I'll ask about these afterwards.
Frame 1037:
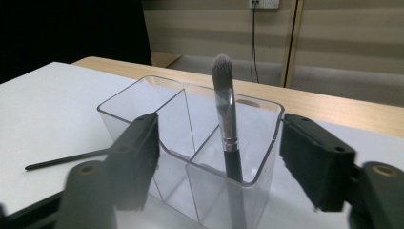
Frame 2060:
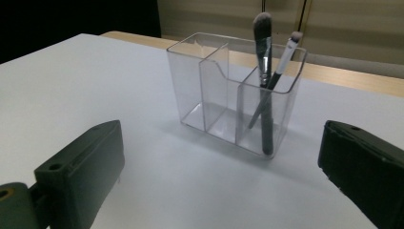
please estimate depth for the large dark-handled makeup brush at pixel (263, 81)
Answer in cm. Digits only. 21.0
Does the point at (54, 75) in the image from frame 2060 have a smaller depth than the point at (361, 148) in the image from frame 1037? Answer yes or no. no
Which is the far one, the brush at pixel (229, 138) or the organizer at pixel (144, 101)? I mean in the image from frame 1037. organizer
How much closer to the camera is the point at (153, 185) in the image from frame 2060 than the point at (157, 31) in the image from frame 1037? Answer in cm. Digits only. 140.2
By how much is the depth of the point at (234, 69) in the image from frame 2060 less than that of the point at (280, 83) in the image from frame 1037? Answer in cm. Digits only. 117.9
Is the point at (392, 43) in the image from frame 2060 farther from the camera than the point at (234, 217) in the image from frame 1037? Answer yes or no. yes
